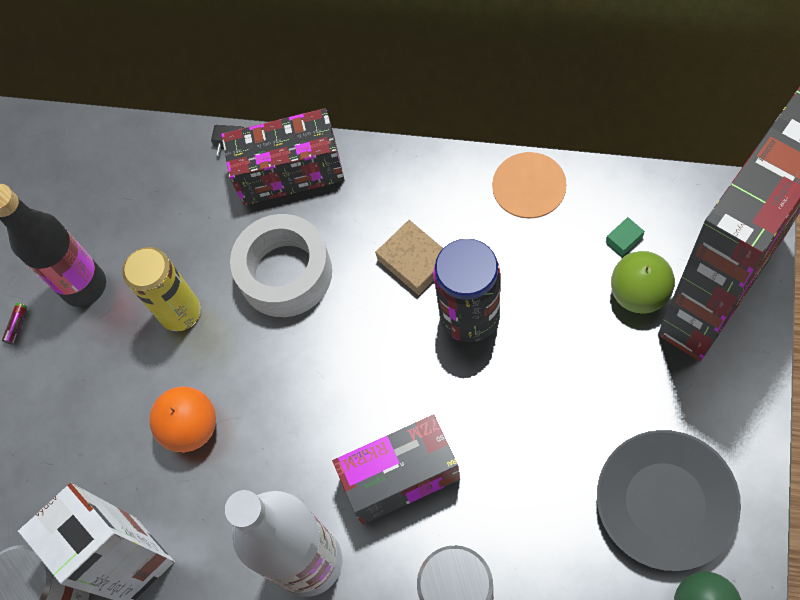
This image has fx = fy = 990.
Distance from camera: which is greater, the box near (282, 157) or the jar near (468, 289)?
box
Looking at this photo, what's the depth of the bottle near (51, 251)? Use inches. Round it.
44
Is the spot at pixel (263, 242) less than 30 in from the camera? Write 1 for yes and 0 for no.
0
Not the pixel distance, the real one: how far is the box near (282, 157) from the spot at pixel (671, 510)? Use inches. Round it.
24
the camera and the spot at pixel (671, 510) more than 60 in apart? Write 1 for yes and 0 for no.
0
Quick one: depth of the spot at pixel (153, 559)? Use inches. Round it.
41
The spot at pixel (95, 328) is how far from the camera? Use inches. Round it.
48
